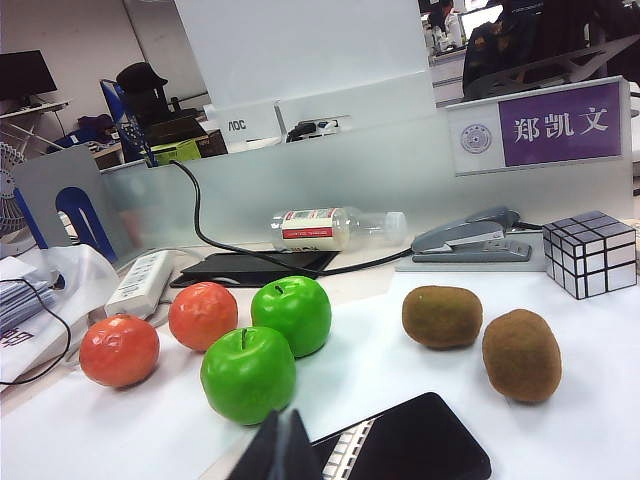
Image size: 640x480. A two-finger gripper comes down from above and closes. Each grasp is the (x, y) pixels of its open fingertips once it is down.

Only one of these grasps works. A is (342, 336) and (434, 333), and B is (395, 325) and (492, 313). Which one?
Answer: B

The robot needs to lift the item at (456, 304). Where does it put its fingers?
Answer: [[395, 324], [494, 320]]

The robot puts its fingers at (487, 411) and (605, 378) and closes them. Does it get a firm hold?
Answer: No

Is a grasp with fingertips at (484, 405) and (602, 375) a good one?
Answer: No

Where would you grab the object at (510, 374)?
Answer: [[469, 362], [577, 359]]

